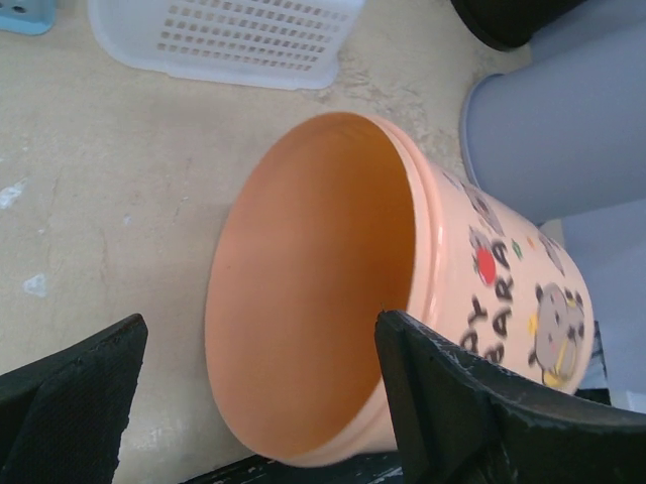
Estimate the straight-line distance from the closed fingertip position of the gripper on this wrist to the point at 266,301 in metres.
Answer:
0.184

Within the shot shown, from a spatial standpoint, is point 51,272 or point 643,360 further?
point 643,360

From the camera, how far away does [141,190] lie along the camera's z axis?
0.361 meters

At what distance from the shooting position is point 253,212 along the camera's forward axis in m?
0.338

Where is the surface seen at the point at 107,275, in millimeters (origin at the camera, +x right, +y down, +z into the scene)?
(-175, 27, 338)

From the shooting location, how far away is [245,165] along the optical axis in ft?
1.387

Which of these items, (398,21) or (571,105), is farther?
(398,21)

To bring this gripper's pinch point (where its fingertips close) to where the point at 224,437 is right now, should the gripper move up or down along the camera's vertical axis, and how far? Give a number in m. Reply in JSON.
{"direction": "down", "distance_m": 0.148}

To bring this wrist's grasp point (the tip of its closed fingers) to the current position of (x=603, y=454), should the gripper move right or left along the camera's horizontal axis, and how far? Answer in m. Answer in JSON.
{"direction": "right", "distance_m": 0.051}

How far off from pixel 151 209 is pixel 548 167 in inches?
18.77

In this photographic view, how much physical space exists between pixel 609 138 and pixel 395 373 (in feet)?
1.644

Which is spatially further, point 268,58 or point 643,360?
point 643,360

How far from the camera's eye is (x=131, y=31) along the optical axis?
35.0 cm

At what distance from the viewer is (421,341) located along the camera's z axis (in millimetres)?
115

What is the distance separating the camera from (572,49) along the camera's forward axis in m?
0.558

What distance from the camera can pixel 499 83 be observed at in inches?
24.78

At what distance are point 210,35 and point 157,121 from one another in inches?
3.46

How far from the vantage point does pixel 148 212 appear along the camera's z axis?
36.2 centimetres

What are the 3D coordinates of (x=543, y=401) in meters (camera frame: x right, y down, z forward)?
(0.037, 0.027, 0.075)

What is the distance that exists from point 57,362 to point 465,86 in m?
0.666

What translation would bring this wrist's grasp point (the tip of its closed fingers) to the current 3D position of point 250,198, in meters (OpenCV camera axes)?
(-0.038, -0.061, 0.190)

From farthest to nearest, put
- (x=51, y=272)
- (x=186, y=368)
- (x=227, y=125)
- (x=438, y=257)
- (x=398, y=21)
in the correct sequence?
(x=398, y=21) > (x=227, y=125) > (x=186, y=368) > (x=51, y=272) > (x=438, y=257)

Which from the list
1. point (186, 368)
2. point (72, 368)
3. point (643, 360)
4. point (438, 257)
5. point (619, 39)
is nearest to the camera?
point (72, 368)

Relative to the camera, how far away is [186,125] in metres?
0.391

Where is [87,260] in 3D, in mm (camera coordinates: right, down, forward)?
(-187, 15, 330)

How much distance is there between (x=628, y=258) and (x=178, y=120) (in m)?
0.710

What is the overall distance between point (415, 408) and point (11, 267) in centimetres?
31.4
